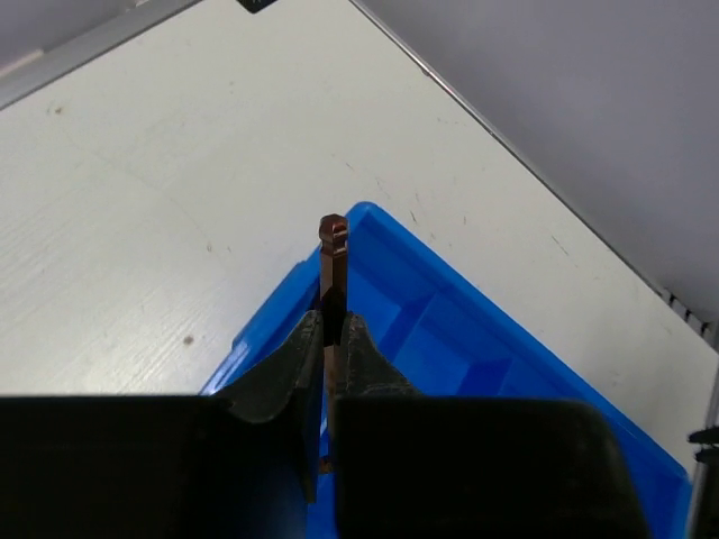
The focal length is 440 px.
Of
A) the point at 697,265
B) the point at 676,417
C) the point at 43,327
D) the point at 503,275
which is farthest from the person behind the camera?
the point at 697,265

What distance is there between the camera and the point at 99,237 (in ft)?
1.047

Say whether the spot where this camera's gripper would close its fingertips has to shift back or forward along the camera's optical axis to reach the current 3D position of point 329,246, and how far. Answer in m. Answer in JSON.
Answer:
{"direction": "back", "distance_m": 0.022}

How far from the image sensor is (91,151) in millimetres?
336

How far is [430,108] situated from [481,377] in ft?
0.965

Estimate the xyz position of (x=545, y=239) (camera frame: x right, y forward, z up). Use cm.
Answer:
(21.6, 48.8, 3.8)

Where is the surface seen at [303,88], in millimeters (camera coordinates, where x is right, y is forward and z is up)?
(-46, 429, 181)

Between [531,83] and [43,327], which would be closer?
[43,327]

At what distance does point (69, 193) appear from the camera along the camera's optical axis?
0.320 m

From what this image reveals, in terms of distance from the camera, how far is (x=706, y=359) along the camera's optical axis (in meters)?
0.529

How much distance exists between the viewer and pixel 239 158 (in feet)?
1.248

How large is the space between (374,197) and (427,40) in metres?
0.239

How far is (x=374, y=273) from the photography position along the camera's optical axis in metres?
0.371

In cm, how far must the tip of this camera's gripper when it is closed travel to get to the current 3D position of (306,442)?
6.6

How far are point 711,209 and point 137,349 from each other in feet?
1.964

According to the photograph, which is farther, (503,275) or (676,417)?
(676,417)

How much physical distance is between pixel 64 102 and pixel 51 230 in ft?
0.353

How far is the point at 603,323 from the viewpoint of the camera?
482mm

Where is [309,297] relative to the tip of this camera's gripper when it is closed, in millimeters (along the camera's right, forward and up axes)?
(-21, 134, 2)

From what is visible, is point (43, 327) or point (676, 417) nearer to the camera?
point (43, 327)

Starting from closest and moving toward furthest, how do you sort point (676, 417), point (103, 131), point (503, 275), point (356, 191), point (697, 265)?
point (103, 131) → point (356, 191) → point (503, 275) → point (676, 417) → point (697, 265)

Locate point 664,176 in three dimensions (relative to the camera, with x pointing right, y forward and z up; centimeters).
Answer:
(35.4, 49.2, 10.9)

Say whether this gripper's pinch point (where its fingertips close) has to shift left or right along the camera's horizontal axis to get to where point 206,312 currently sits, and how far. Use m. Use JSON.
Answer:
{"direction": "left", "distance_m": 0.103}

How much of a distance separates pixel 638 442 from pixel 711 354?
0.295 meters

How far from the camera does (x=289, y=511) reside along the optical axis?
0.239 feet

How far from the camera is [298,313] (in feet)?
0.920

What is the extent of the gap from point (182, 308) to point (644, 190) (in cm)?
52.1
